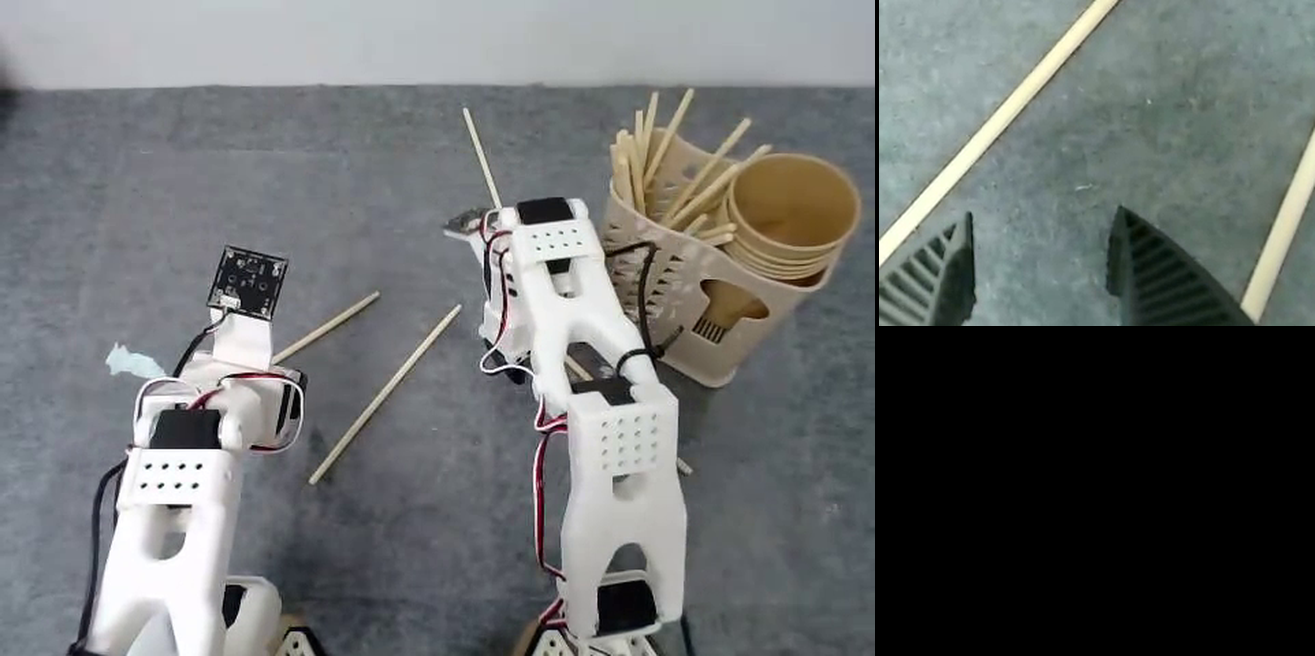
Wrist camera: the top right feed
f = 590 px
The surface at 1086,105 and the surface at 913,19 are 2.1 in apart.
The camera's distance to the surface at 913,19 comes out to 6.0 in.
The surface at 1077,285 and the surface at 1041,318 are 0.5 in apart.
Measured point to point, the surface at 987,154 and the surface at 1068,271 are 1.5 in apart.
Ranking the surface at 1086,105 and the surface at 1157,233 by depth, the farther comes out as the surface at 1086,105.
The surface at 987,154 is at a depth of 6.2 in.
